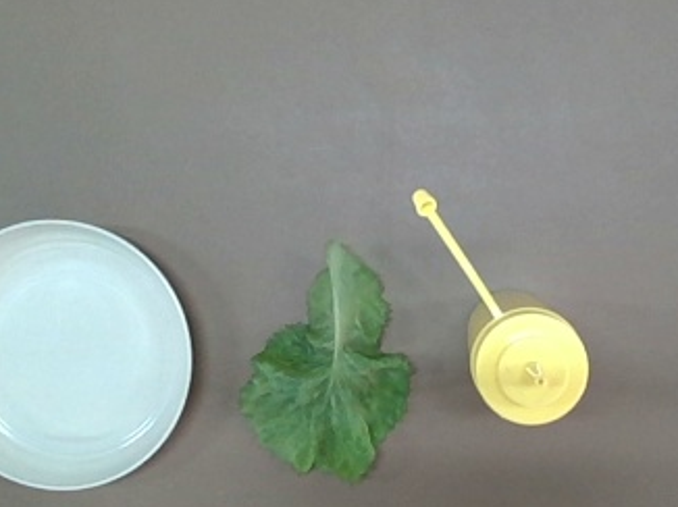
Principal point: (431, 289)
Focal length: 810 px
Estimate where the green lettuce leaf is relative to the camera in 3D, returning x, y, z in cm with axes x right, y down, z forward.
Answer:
(-7.8, 7.7, 58.4)
